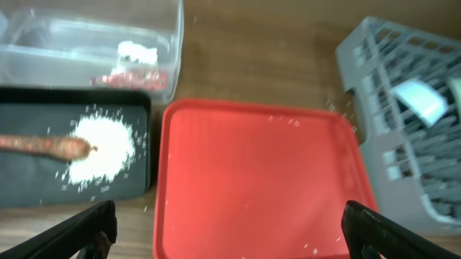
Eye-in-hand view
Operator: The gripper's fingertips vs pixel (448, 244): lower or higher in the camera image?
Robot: Higher.
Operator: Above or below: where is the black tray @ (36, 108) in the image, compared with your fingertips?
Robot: Above.
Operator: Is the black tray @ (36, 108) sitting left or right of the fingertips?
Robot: Left.
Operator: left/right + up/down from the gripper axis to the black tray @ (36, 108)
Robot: Left: 0.325 m, down: 0.065 m.
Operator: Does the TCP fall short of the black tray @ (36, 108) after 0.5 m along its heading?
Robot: Nope.
